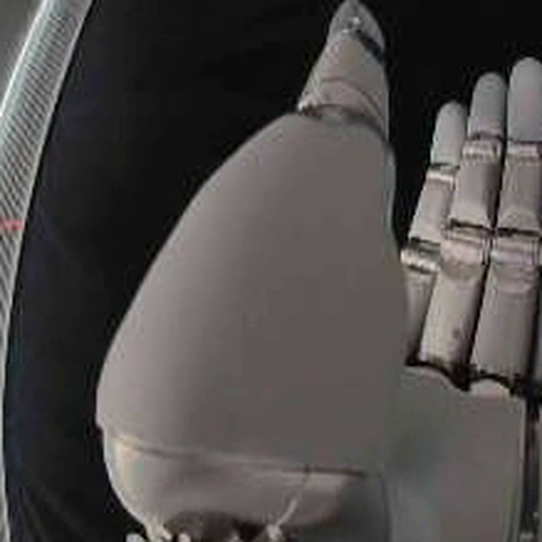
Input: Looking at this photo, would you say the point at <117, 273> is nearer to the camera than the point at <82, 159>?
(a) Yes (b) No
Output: (a)
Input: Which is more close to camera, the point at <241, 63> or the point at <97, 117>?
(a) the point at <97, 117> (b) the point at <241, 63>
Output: (b)
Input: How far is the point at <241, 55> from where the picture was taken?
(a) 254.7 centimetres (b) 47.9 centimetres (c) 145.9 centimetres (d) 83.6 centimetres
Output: (d)
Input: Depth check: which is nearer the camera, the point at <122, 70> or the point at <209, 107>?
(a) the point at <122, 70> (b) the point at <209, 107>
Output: (b)
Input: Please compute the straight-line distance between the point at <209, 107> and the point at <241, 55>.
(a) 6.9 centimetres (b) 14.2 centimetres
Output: (b)
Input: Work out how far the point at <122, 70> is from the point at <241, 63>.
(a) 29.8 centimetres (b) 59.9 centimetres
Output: (b)
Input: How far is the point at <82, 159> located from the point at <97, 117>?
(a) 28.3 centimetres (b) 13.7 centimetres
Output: (b)
